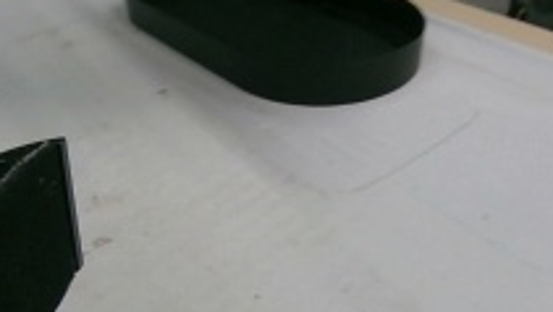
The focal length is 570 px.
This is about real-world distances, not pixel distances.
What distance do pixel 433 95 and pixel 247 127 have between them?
0.126 m

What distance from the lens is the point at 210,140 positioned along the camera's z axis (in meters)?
0.344

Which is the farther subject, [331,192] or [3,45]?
[3,45]

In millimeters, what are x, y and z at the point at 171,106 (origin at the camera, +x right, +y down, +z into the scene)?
(-69, -33, 379)

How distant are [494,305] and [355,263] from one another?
2.38 inches

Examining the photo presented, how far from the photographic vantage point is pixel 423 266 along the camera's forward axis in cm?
25.6

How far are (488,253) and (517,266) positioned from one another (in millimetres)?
13

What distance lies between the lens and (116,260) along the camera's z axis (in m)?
0.267

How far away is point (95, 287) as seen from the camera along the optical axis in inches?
10.01

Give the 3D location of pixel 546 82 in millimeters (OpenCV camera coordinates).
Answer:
(185, -50, 384)

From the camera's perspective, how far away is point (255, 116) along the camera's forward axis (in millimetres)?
364

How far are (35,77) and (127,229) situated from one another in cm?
19.8

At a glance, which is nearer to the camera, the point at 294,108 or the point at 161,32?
the point at 294,108

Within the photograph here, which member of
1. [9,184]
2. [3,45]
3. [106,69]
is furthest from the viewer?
[3,45]

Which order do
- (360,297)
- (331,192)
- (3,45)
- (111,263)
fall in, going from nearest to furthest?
(360,297) → (111,263) → (331,192) → (3,45)

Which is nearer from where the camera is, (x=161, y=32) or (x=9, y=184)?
(x=9, y=184)

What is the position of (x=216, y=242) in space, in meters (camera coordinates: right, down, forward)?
(-0.029, 0.041, 0.274)

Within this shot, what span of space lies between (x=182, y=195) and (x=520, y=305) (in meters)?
0.171

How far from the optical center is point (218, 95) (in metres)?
0.387

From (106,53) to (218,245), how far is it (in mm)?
242

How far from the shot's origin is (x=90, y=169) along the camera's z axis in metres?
0.326

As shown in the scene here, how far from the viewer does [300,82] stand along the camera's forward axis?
363 millimetres

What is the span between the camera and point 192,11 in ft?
1.664
